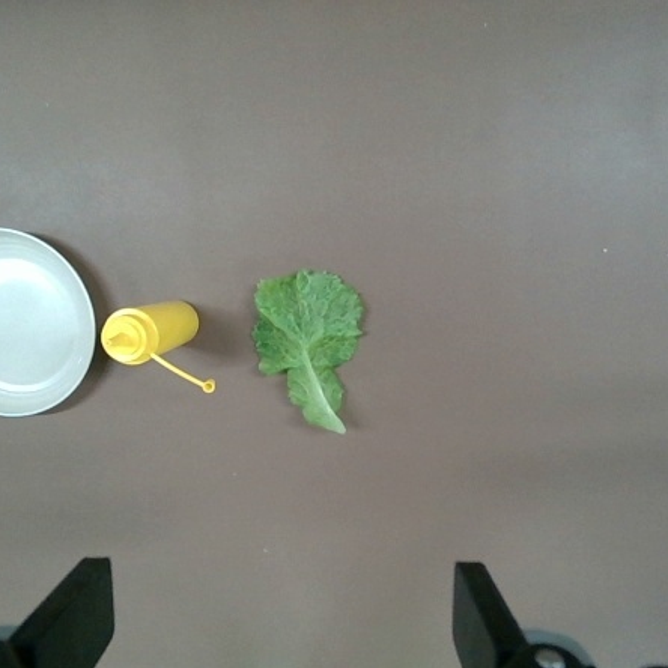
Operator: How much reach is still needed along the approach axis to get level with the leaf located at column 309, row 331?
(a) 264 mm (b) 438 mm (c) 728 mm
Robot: b
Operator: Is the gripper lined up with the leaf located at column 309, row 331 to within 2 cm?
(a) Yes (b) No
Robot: b
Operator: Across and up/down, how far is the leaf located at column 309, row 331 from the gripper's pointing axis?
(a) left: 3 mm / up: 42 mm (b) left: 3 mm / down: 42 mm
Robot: a
